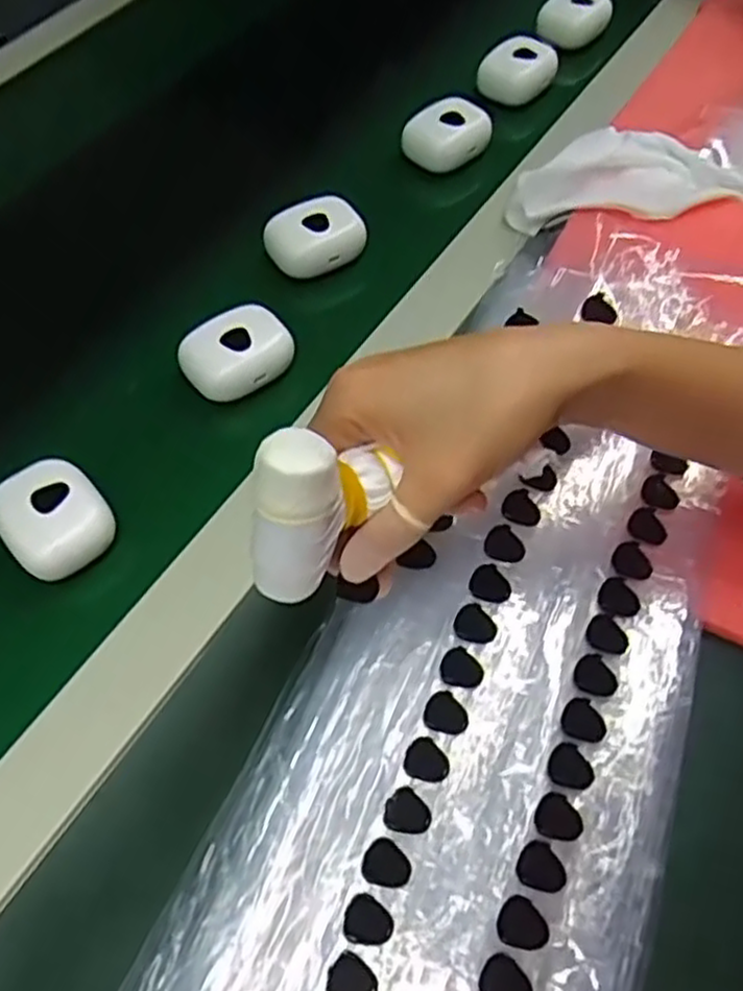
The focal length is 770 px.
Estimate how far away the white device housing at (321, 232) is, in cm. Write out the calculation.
Edge pixels: (270, 258), (361, 216)
Physical size: about 6.1 cm
Size in pixels = sqrt((361 - 270)^2 + (258 - 216)^2) = 100 px
Depth = focal length * physical size / size in pixels = 770 * 6.1 / 100 = 47.0 cm
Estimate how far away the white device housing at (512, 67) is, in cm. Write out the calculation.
Edge pixels: (477, 71), (557, 71)
Physical size: about 5.7 cm
Size in pixels = 557 - 477 = 80 px
Depth = focal length * physical size / size in pixels = 770 * 5.7 / 80 = 54.9 cm
